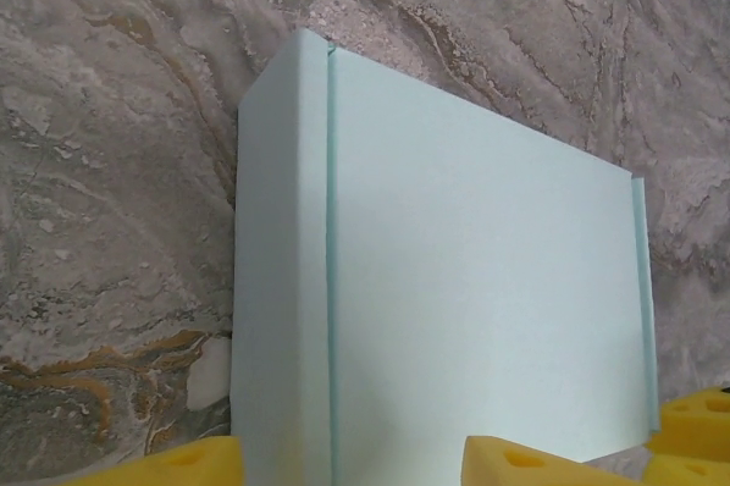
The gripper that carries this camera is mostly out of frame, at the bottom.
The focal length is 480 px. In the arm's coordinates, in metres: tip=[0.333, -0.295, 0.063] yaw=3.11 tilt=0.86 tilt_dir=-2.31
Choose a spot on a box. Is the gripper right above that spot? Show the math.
Box: at (486, 319)
Spot straight below the gripper: (334, 458)
Offset right in the image ≈ 0.048 m
Offset up in the image ≈ 0.031 m
Image right, in the arm's axes = (cos(yaw), sin(yaw)) = (cos(3.11), sin(3.11)) = (-1.000, 0.032)
Image up, in the arm's axes = (-sin(yaw), cos(yaw)) = (-0.032, -1.000)
Move = offset right · image right + offset up · image up = 0.048 · (-1.000, 0.032) + 0.031 · (-0.032, -1.000) = (-0.049, -0.029) m
Goal = tip + move = (0.333, -0.295) + (-0.049, -0.029) = (0.284, -0.324) m
Length of the move = √((-0.049)² + (-0.029)²) = 0.057 m
Lined up (within 0.02 m)? 0.057 ≥ 0.02, so no
